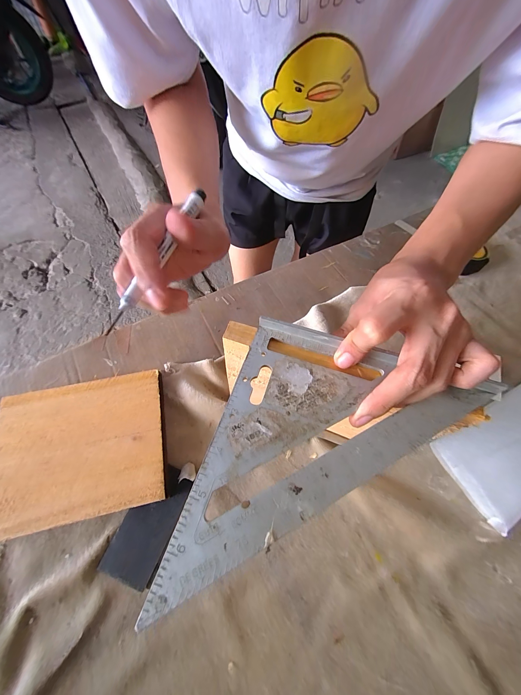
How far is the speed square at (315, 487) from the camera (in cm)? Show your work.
Edges: (135, 627), (505, 387)
Real span ≈ 27.0 cm
Span in the image = √((505 − 135)² + (627 − 387)²) = 441 px
Focal length ≈ 250 px
Distance = focal length × real span / span in the image = 250 × 27.0 / 441 = 15.3 cm
